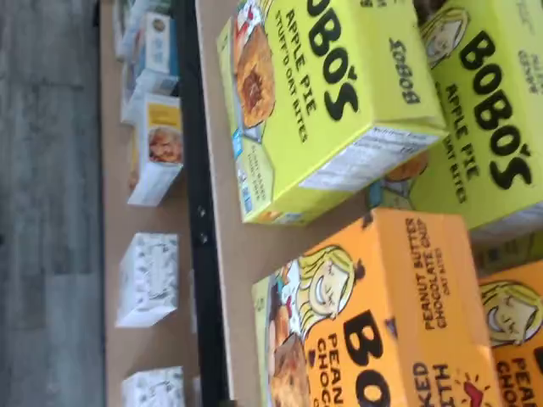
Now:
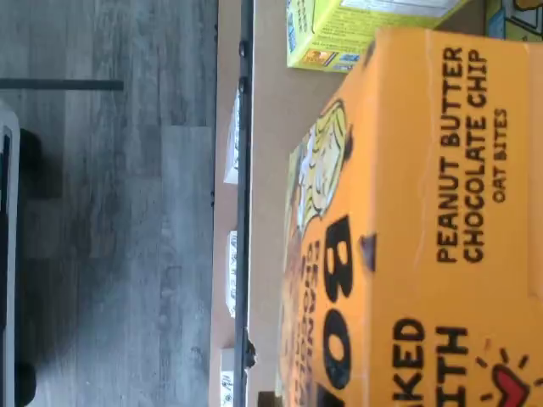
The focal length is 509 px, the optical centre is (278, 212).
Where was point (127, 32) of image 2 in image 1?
[8, 189]
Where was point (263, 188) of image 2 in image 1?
[236, 314]
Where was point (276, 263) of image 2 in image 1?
[252, 372]
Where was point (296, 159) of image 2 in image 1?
[268, 287]
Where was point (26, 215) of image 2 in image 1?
out of view
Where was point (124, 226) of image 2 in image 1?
[4, 387]
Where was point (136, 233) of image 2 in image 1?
[17, 393]
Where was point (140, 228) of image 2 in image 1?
[22, 386]
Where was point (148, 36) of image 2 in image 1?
[31, 191]
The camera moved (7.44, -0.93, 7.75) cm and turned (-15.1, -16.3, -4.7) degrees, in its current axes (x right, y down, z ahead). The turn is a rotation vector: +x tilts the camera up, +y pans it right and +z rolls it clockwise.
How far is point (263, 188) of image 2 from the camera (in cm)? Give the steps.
Same point in image 1: (236, 314)
Lens distortion: small
Without the rotation = (236, 314) rotated by (15.1, 16.3, 4.7) degrees = (380, 181)
Shift in x = 380 - 263 = 117 px
Pixels from centre = 380 - 278 = 102 px
Depth = (focal length × move right - pixels from centre × move ahead) / shift = (509 × 7.44 - 102 × 7.75) / 117 = (3786.96 - 790.5) / 117 = 2996.46 / 117 = 25.6 cm
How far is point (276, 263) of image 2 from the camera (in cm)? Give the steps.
Same point in image 1: (252, 372)
Lens distortion: small
Without the rotation = (252, 372) rotated by (15.1, 16.3, 4.7) degrees = (390, 238)
Shift in x = 390 - 276 = 114 px
Pixels from centre = 390 - 278 = 112 px
Depth = (focal length × move right - pixels from centre × move ahead) / shift = (509 × 7.44 - 112 × 7.75) / 114 = (3786.96 - 868) / 114 = 2918.96 / 114 = 25.6 cm
